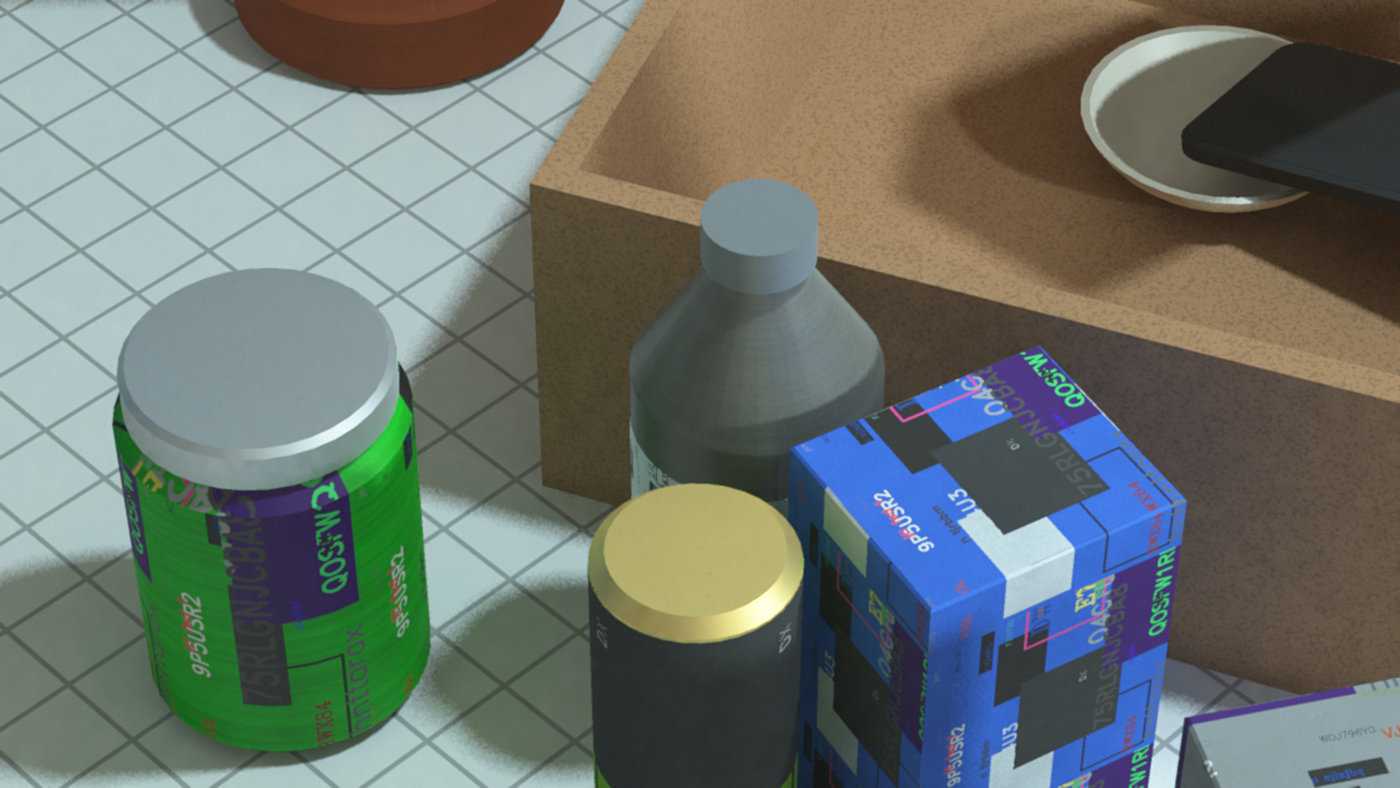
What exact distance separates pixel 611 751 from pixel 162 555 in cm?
14.0

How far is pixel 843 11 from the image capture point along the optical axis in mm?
1239

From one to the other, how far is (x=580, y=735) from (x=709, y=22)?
0.744 ft

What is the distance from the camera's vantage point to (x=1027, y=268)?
1.147 m

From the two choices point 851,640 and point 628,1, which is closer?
point 851,640

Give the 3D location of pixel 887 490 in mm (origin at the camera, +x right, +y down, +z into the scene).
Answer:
(47, 24, 893)

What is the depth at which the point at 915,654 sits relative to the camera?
0.881 m

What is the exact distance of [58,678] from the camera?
102.4 centimetres

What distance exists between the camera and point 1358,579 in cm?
98.1

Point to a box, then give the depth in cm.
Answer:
(983,590), 86.9 cm

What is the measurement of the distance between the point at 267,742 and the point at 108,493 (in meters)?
0.122

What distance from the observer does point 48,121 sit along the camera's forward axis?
1205mm

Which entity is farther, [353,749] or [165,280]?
[165,280]

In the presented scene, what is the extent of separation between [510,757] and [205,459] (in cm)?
13.8

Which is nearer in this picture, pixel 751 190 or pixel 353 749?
pixel 751 190

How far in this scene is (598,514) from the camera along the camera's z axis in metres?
1.072

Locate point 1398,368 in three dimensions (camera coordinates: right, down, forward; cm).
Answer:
(21.7, -0.8, 111.3)

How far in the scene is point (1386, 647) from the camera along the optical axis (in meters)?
0.995
